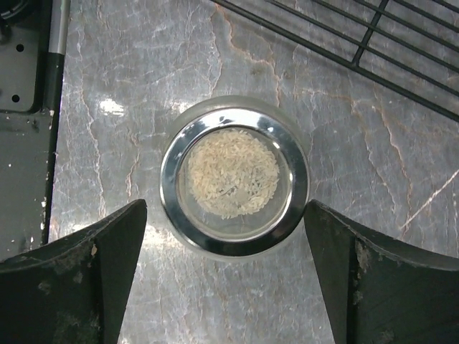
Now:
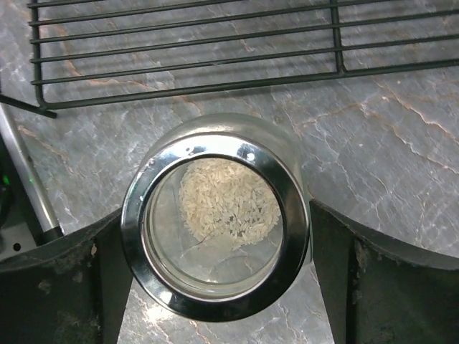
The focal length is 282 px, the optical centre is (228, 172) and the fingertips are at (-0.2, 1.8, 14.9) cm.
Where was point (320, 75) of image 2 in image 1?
[338, 58]
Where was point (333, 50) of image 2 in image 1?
[358, 44]
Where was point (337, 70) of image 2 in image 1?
[352, 61]
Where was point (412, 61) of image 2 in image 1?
[409, 91]
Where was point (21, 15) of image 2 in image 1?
out of view
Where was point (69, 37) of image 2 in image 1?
out of view
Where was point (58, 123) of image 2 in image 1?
out of view
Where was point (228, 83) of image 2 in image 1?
[266, 21]
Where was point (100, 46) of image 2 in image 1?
out of view
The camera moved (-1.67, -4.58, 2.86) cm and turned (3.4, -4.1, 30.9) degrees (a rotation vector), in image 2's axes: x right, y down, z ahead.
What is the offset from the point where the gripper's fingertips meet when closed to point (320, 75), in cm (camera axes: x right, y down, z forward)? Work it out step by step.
In image 1: (338, 58)
Lens distortion: small
With the camera's turn undone = (338, 58) rotated by (-3.4, 4.1, -30.9) degrees = (287, 29)
Shift in y = 29 - 75 = -46 px
Pixels from centre = 29 - 172 = -143 px
Depth = (focal length × move down - pixels from centre × move ahead) / shift = (282 × (-4.58) - (-143) × 2.86) / (-46) = (-1291.56 - (-408.98)) / (-46) = -882.58 / (-46) = 19.2 cm
Right of the camera ≈ 6.4 cm
Down from the camera ≈ -6.7 cm
Offset = (right, down, depth) - fingertips = (6.4, -6.7, 19.2) - (-0.2, 1.8, 14.9) = (6.6, -8.5, 4.3) cm
Between the fingers? no
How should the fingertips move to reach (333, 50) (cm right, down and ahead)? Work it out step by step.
In image 1: (358, 44)
Lens distortion: small
With the camera's turn undone = (358, 44) rotated by (-3.4, 4.1, -30.9) degrees = (297, 7)
Shift in y = 7 - 50 = -43 px
Pixels from centre = 7 - 172 = -165 px
Depth = (focal length × move down - pixels from centre × move ahead) / shift = (282 × (-4.58) - (-165) × 2.86) / (-43) = (-1291.56 - (-471.9)) / (-43) = -819.66 / (-43) = 19.1 cm
Right of the camera = (x - centre x) × depth / focal length = (333 - 228) × 19.1 / 282 = 7.1 cm
Down from the camera = (y - centre y) × depth / focal length = (50 - 172) × 19.1 / 282 = -8.3 cm
Offset = (right, down, depth) - fingertips = (7.1, -8.3, 19.1) - (-0.2, 1.8, 14.9) = (7.3, -10.1, 4.2) cm
Between the fingers? no
